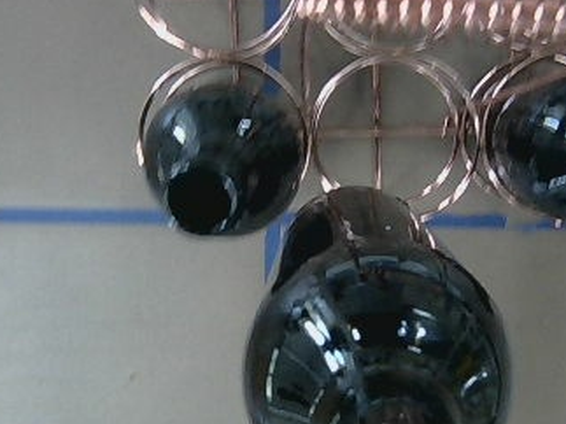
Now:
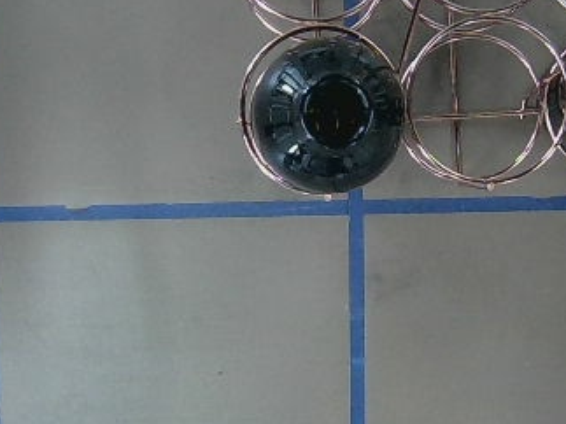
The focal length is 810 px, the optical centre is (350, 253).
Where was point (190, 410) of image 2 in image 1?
[101, 413]
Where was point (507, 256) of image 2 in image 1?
hidden
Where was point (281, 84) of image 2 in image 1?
[173, 127]
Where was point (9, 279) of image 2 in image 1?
out of view
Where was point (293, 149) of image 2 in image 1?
hidden
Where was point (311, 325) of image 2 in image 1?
[224, 333]
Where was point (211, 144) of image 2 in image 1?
[123, 148]
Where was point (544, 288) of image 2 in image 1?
hidden
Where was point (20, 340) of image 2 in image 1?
out of view
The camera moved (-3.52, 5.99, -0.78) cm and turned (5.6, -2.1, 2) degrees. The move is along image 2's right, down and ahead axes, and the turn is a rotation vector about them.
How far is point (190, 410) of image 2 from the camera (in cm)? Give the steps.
In image 1: (101, 413)
Lens distortion: small
Corrected for the turn = (101, 413) rotated by (-5.6, 2.1, -2) degrees = (135, 503)
Shift in y = 503 − 410 = 93 px
Pixels from centre = 503 − 253 = 250 px
Depth = (focal length × move down − pixels from centre × move ahead) ÷ shift = (810 × 5.99 − 250 × (-0.78)) ÷ 93 = (4851.9 − (-195)) ÷ 93 = 5046.9 ÷ 93 = 54.3 cm
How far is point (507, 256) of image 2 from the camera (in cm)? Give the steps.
In image 1: hidden, so can't triangulate
Estimated depth ≈ 53.9 cm
